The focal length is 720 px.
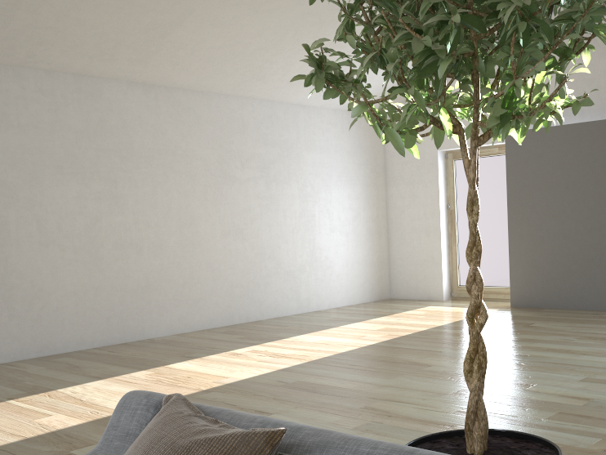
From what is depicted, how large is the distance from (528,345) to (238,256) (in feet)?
13.0

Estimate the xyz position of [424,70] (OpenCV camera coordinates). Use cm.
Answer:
(26, -34, 156)

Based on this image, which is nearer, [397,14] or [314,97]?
[397,14]

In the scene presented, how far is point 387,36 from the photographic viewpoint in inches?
69.1

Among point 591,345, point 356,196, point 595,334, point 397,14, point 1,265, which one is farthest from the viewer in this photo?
point 356,196

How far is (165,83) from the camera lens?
831 centimetres

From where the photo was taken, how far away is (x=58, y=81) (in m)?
7.54

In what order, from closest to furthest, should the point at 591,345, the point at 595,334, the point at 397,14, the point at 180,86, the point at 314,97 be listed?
the point at 397,14, the point at 591,345, the point at 595,334, the point at 180,86, the point at 314,97

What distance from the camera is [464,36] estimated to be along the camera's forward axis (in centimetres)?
163

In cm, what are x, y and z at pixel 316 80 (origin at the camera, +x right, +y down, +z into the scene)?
(3, -35, 177)

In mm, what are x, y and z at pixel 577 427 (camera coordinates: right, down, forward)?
(1467, 1075, 3716)

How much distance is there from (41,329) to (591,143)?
6.29 m

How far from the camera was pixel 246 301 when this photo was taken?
9036 mm

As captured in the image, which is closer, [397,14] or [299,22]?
[397,14]

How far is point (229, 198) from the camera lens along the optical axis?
8.92 metres

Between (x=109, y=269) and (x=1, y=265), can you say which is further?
(x=109, y=269)

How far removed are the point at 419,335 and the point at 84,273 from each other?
136 inches

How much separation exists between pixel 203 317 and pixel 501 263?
4.09 m

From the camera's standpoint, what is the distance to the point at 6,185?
281 inches

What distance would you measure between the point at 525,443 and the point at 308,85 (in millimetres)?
1098

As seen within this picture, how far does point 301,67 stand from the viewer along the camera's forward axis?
883 cm

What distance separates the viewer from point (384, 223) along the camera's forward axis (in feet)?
35.8

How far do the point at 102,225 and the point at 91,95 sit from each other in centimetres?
132
